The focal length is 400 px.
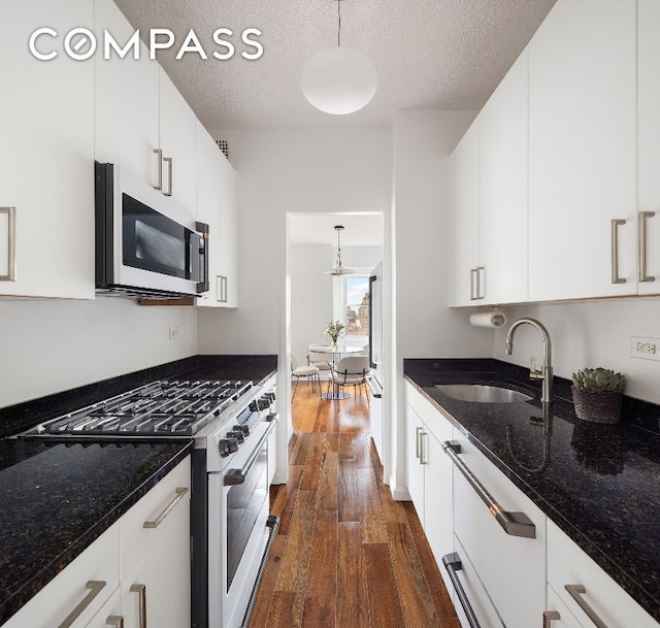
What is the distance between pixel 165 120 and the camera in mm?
1721

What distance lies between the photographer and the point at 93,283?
4.01 ft

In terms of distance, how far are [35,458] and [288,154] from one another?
244 cm

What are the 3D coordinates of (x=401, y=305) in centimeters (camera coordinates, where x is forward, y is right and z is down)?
(271, 49, -6)

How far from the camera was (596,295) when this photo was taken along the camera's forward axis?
43.3 inches

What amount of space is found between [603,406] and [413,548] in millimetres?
1276

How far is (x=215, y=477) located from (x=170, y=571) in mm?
274

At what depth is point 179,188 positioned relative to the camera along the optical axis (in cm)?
187

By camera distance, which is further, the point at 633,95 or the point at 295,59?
the point at 295,59

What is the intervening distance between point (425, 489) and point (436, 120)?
2299mm

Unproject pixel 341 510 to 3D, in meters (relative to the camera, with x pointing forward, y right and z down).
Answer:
(2.49, 0.07, 1.23)

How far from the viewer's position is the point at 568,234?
1.22 m

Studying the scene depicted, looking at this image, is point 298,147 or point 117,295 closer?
point 117,295

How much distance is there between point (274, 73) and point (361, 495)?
2.66m

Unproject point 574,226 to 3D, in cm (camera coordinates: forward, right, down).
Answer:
(119, 73, -26)

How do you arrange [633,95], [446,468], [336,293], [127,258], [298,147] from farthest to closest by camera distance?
1. [336,293]
2. [298,147]
3. [446,468]
4. [127,258]
5. [633,95]

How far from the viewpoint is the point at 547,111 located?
1.35 meters

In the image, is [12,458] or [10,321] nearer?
[12,458]

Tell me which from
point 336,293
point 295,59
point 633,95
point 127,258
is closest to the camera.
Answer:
point 633,95

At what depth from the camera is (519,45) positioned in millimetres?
2018

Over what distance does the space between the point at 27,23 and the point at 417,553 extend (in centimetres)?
253

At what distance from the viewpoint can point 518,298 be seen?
1592 mm

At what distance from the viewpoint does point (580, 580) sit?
0.74m
